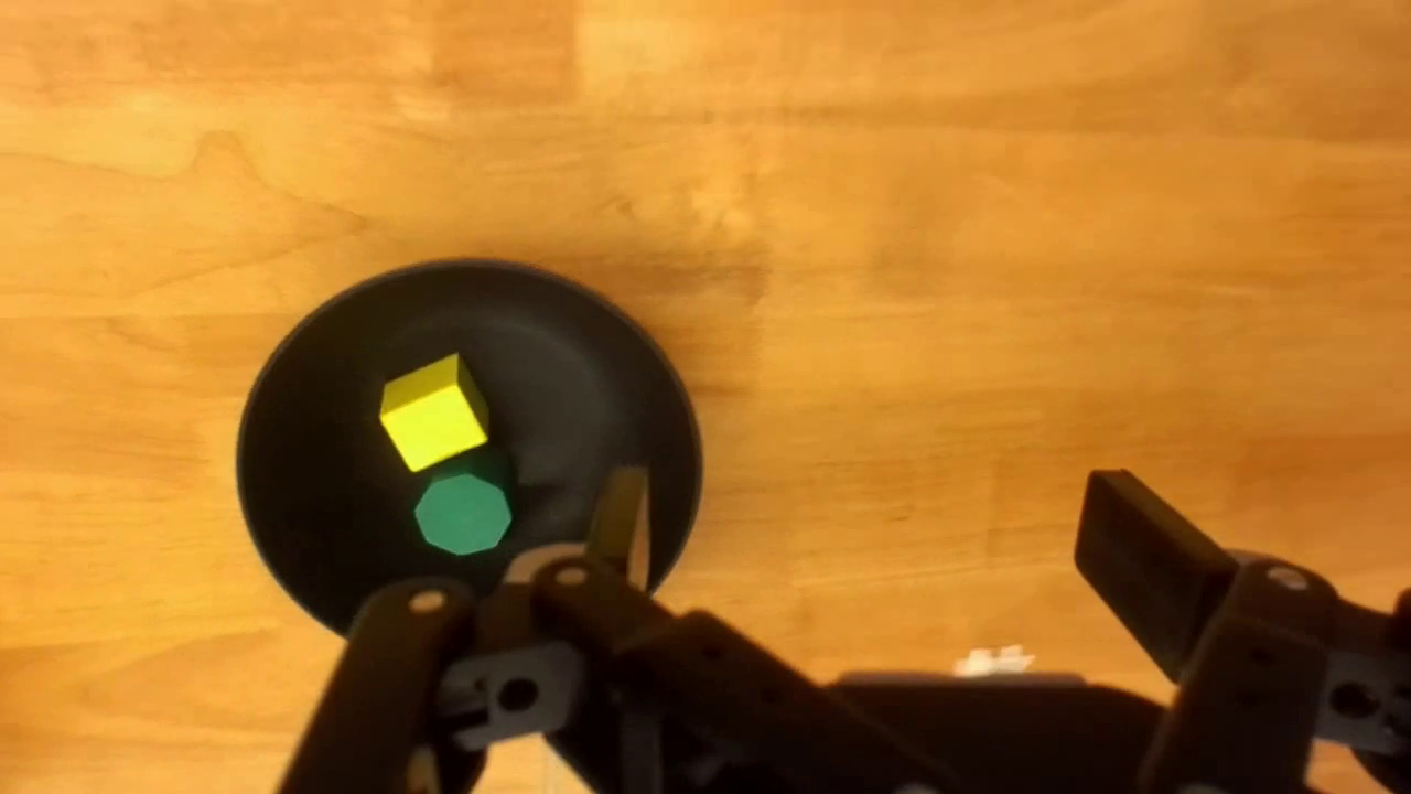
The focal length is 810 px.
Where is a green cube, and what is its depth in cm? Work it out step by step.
Position in the image: (463, 515)
Edges: (463, 454), (463, 555)
Size in pixels = 555 - 454 = 101 px
True size ≈ 4.5 cm
Distance from the camera = focal length · true size / size in pixels = 810 · 4.5 / 101 = 36.1 cm
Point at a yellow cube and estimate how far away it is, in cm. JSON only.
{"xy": [440, 424], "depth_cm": 32.2}
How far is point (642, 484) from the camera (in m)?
0.143
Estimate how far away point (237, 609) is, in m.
0.384
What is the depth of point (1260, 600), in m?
0.110
